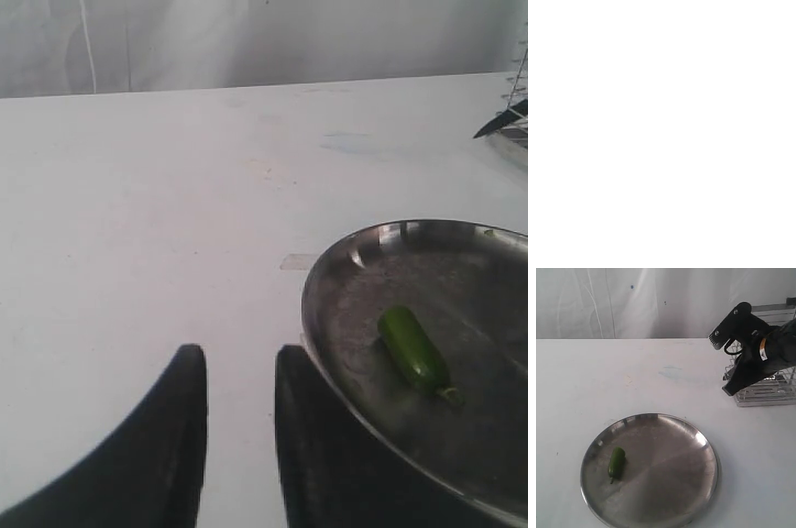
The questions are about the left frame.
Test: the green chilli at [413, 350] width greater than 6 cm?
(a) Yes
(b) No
b
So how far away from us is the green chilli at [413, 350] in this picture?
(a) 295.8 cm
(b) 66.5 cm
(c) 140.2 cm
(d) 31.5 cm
d
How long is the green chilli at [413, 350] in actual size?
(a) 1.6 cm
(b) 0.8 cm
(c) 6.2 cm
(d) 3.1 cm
c
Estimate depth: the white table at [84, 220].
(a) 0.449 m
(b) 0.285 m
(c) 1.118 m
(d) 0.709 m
a
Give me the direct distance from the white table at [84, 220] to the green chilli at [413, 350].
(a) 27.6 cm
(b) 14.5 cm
a
